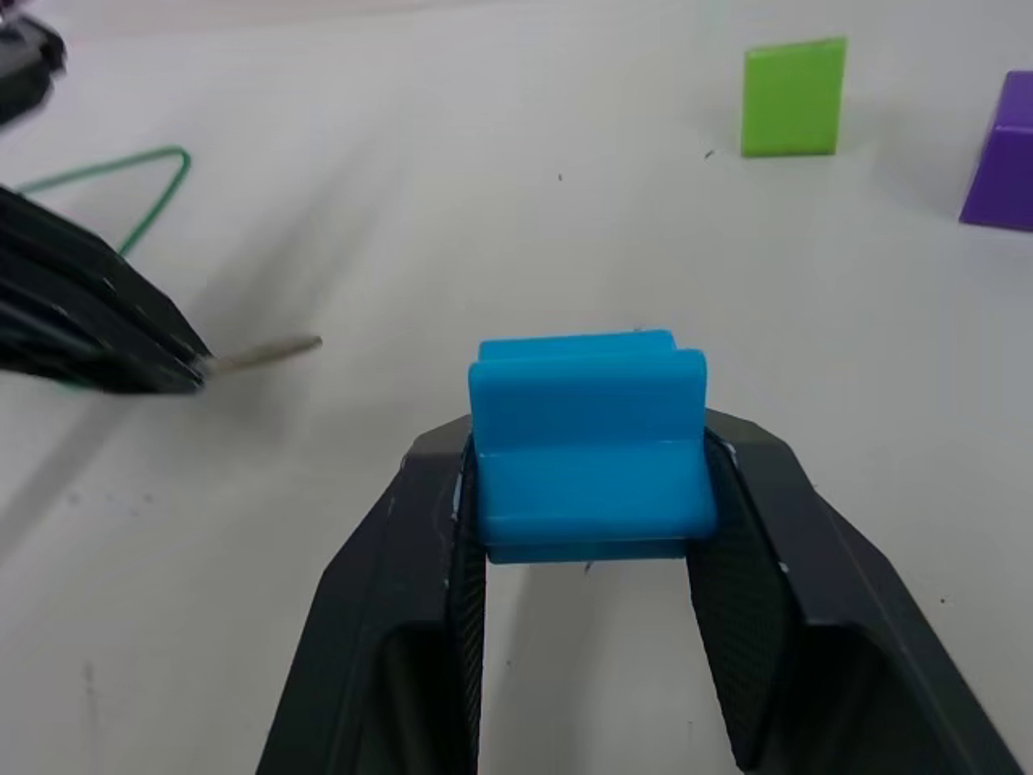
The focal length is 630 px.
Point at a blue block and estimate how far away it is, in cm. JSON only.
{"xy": [586, 420], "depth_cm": 8.0}
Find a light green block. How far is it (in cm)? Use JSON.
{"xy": [794, 81], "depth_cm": 19.6}
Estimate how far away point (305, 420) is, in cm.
18.0
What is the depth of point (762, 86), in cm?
19.9
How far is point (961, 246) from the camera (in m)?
0.174
